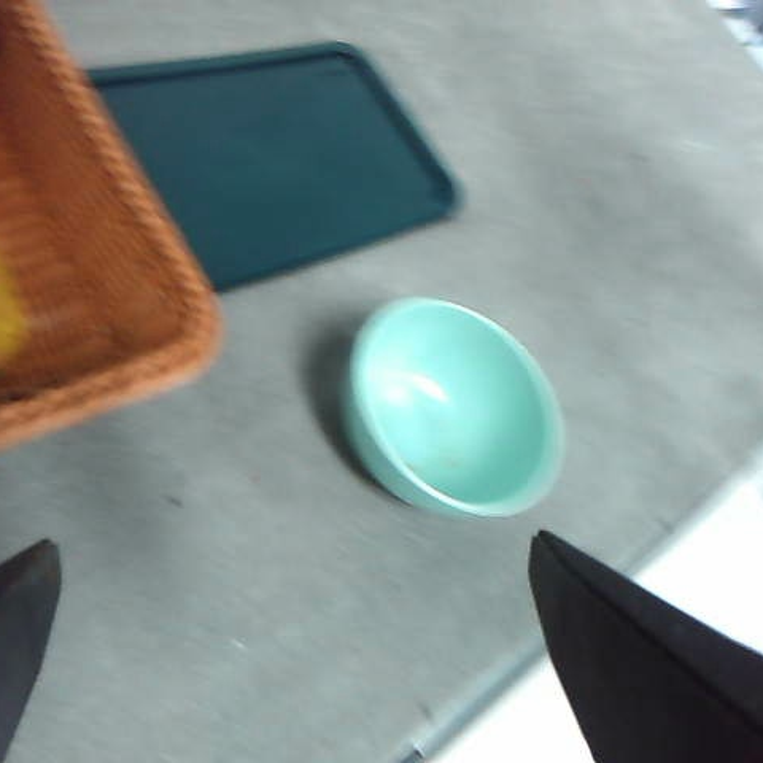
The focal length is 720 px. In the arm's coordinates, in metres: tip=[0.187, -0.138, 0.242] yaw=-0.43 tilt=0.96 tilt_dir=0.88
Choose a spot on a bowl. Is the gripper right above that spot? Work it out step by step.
Bowl: at (450, 406)
Going straight down, the gripper lands at: (119, 722)
Error right in the image ~ 0.172 m
Error up in the image ~ 0.177 m
Image right, in the arm's axes = (cos(yaw), sin(yaw)) = (cos(-0.43), sin(-0.43)) = (0.909, -0.417)
Image up, in the arm's axes = (-sin(yaw), cos(yaw)) = (0.417, 0.909)
Move = error right * image right + error up * image up = 0.172 * (0.909, -0.417) + 0.177 * (0.417, 0.909) = (0.230, 0.089) m
Goal = tip + move = (0.187, -0.138) + (0.230, 0.089) = (0.417, -0.049) m
Distance to move = sqrt(0.230**2 + 0.089**2) = 0.247 m
Lined up (within 0.02 m)? 0.247 >= 0.02, so no
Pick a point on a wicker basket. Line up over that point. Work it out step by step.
Wicker basket: at (115, 290)
Going straight down, the gripper lands at: (119, 722)
Error right in the image ~ -0.033 m
Error up in the image ~ 0.189 m
Image right, in the arm's axes = (cos(yaw), sin(yaw)) = (cos(-0.43), sin(-0.43)) = (0.909, -0.417)
Image up, in the arm's axes = (-sin(yaw), cos(yaw)) = (0.417, 0.909)
Move = error right * image right + error up * image up = -0.033 * (0.909, -0.417) + 0.189 * (0.417, 0.909) = (0.049, 0.186) m
Goal = tip + move = (0.187, -0.138) + (0.049, 0.186) = (0.236, 0.048) m
Distance to move = sqrt(0.049**2 + 0.186**2) = 0.192 m
Lined up already (within 0.02 m)? 0.192 >= 0.02, so no
